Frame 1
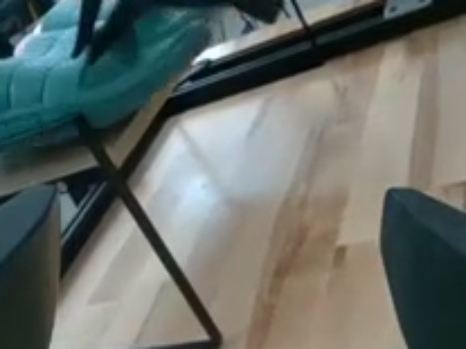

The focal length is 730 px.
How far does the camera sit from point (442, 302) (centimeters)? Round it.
Around 9 centimeters.
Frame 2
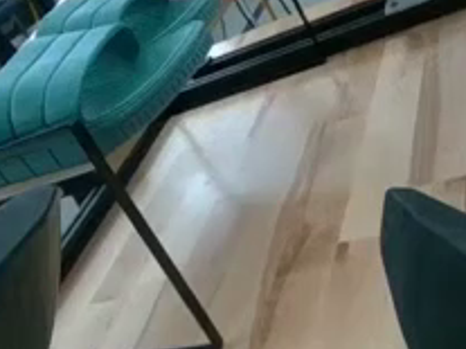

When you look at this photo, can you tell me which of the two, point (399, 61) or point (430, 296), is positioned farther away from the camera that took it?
Point (399, 61) sits farther back.
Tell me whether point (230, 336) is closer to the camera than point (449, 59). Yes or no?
yes
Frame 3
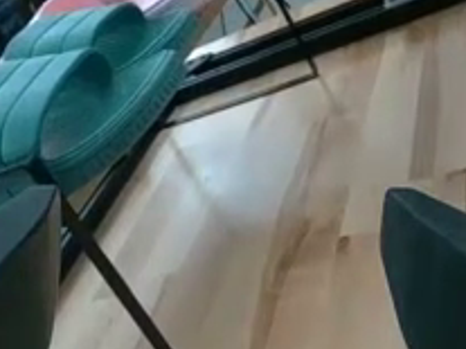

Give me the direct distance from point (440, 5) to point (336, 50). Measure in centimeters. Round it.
Somewhere around 11 centimeters.
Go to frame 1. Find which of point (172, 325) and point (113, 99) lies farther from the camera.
Farther: point (172, 325)
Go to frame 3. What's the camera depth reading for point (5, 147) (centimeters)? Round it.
42 centimeters, roughly.
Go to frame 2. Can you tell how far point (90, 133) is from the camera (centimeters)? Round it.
About 42 centimeters from the camera.
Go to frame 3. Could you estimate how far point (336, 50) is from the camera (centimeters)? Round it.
Somewhere near 79 centimeters.
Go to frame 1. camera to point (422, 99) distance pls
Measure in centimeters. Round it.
Looks like 63 centimeters.
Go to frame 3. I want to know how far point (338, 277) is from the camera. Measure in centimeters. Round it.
I'd say 48 centimeters.
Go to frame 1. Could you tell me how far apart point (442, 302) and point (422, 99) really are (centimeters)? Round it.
I'd say 56 centimeters.
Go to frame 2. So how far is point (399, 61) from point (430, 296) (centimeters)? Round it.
Estimated: 63 centimeters.
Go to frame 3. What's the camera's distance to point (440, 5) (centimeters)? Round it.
I'd say 73 centimeters.
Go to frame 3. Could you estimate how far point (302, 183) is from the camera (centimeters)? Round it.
Depth: 60 centimeters.
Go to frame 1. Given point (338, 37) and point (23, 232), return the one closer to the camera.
Point (23, 232).
